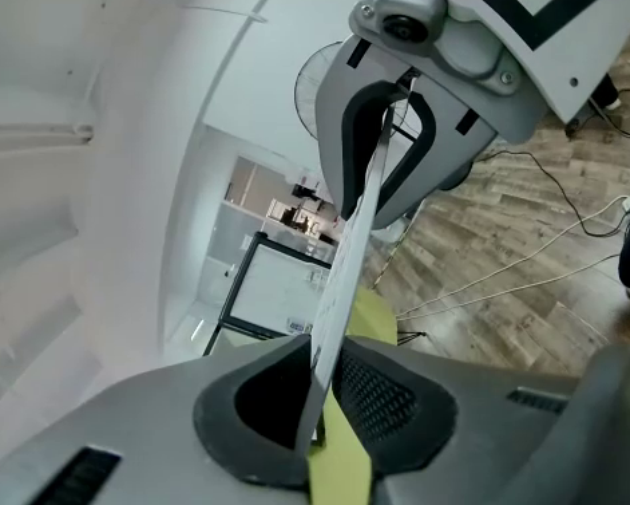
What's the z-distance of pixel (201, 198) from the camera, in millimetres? 3448 millimetres
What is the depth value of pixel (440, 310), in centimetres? 116.6 centimetres
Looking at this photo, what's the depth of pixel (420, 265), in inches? 59.2 inches
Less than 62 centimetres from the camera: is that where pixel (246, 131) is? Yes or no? no
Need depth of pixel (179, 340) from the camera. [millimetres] 3315 millimetres
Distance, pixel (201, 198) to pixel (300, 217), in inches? 76.5 inches
